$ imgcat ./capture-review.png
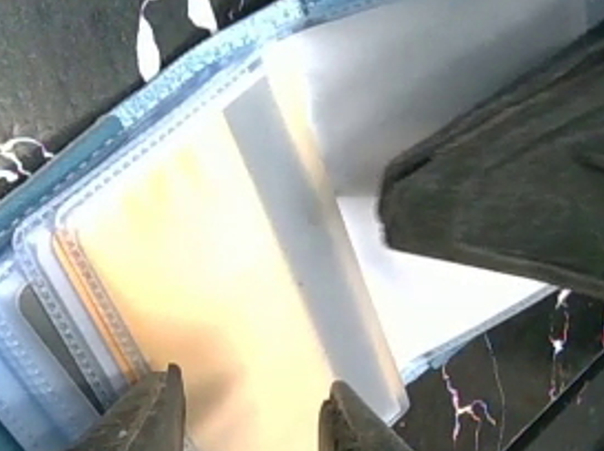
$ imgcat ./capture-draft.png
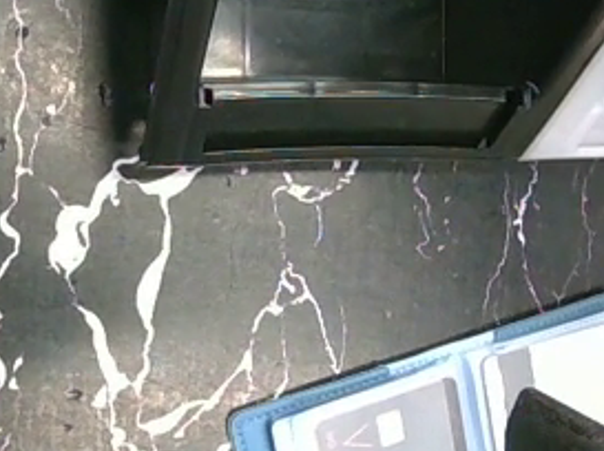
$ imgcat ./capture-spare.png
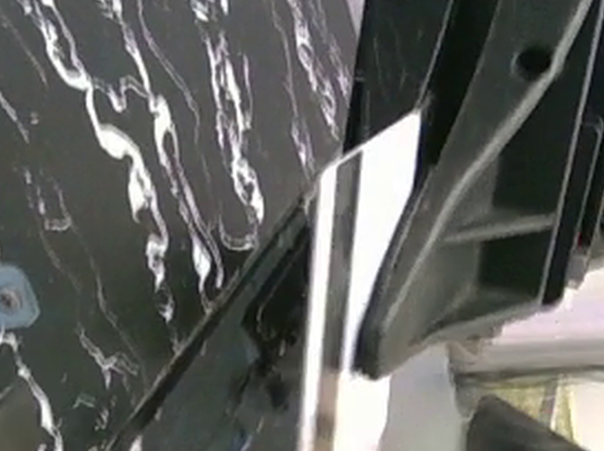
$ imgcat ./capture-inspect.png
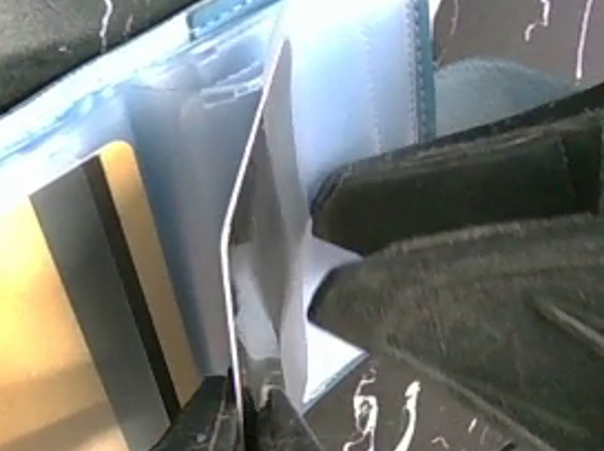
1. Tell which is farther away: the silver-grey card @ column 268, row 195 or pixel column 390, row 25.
pixel column 390, row 25
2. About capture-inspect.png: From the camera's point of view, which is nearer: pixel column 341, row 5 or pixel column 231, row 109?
pixel column 231, row 109
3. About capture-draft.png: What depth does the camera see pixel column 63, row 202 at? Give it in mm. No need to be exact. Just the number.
254
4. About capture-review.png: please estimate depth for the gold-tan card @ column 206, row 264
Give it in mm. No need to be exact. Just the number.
151
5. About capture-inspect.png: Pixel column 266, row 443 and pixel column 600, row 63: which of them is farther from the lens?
pixel column 600, row 63
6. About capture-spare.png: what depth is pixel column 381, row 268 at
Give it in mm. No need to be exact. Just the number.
174
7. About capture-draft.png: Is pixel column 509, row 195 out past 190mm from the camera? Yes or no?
Yes.
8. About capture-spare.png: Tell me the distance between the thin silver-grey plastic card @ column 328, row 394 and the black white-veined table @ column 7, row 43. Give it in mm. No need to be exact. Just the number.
247
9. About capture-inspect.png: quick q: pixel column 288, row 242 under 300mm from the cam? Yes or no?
Yes.
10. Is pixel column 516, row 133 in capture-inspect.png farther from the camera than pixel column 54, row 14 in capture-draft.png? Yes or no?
No.
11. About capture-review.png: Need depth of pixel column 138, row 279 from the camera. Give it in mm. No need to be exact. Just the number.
141
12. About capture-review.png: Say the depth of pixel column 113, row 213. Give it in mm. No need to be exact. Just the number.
136
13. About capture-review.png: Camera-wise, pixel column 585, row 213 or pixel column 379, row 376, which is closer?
pixel column 585, row 213
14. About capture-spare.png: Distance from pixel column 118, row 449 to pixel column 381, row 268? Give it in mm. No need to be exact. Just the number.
238
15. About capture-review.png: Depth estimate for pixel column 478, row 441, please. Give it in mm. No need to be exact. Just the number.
263
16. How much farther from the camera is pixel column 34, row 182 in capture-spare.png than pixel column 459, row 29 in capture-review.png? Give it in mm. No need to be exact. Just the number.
177
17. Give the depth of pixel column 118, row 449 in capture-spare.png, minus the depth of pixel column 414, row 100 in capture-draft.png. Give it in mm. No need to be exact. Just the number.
125
